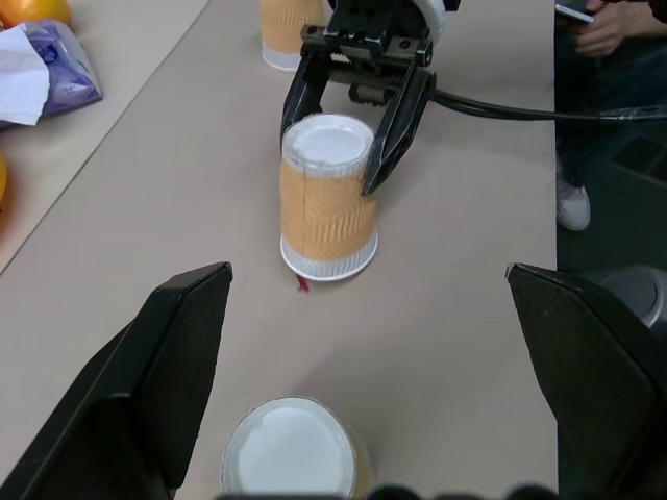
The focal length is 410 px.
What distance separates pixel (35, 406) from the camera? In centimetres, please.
24.9 centimetres
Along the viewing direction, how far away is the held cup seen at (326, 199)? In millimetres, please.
237 millimetres
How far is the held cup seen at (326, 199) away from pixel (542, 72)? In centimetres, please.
30.2 centimetres
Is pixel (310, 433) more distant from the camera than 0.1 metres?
Yes
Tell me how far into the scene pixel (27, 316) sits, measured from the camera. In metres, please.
0.281 metres
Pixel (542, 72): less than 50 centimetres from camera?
Yes
